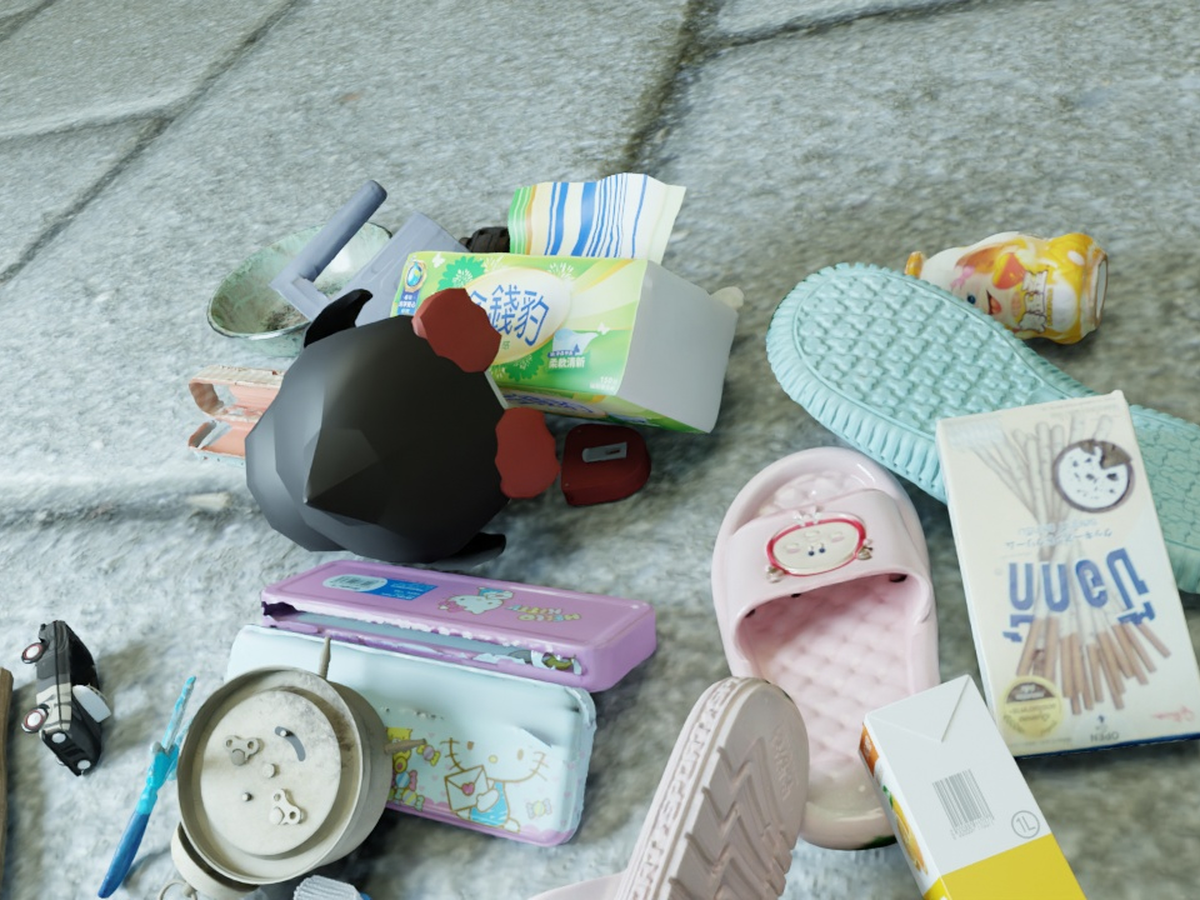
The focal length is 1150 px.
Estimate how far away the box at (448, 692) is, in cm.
57.2
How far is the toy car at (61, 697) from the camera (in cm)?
64.0
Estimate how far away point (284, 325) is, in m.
0.893
